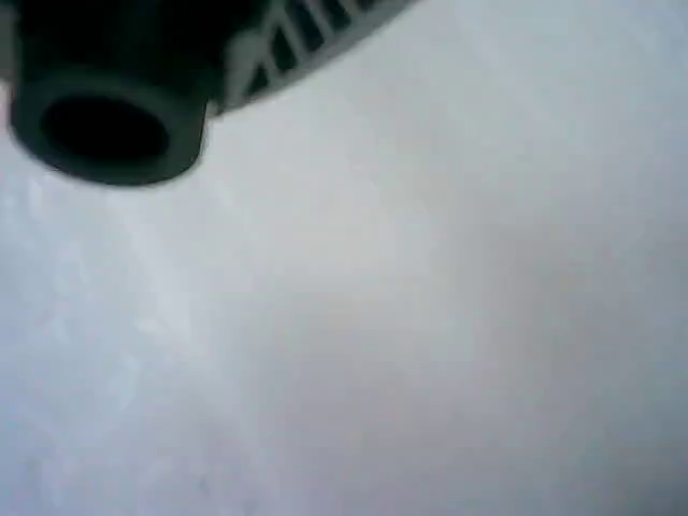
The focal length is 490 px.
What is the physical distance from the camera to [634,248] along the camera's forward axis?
0.640ft

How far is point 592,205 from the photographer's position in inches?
7.41

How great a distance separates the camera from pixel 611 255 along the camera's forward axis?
0.197 metres

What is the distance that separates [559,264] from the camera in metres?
0.201

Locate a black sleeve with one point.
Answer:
[109,119]

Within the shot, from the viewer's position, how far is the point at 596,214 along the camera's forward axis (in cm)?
19.0

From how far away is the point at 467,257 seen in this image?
0.665ft

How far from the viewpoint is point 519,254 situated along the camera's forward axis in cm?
20.0
